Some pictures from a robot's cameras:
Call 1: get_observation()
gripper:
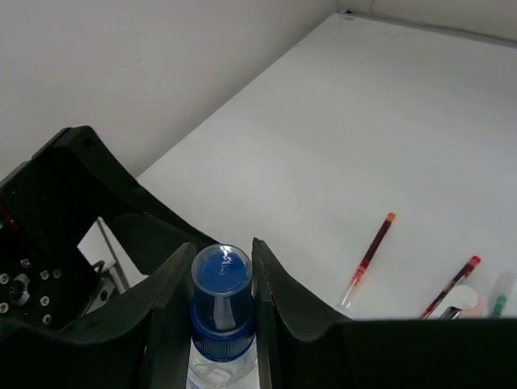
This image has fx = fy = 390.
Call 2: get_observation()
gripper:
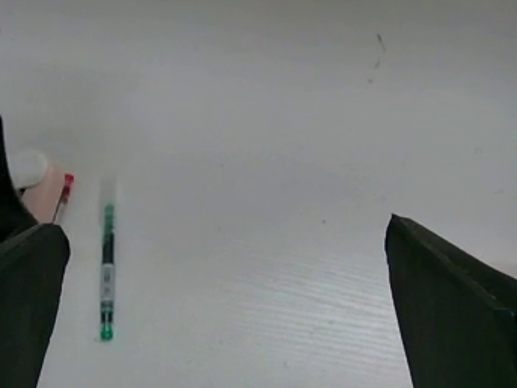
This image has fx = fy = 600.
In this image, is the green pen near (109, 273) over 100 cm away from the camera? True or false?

False

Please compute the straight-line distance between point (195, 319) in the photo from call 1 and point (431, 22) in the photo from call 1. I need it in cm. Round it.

Around 79 cm

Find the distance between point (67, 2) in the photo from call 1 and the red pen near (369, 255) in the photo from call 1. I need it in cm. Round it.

Around 63 cm

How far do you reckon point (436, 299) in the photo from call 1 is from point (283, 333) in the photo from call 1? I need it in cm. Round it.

Around 42 cm

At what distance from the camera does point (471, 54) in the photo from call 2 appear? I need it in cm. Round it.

Around 57 cm

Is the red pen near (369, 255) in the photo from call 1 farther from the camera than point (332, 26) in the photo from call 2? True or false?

False

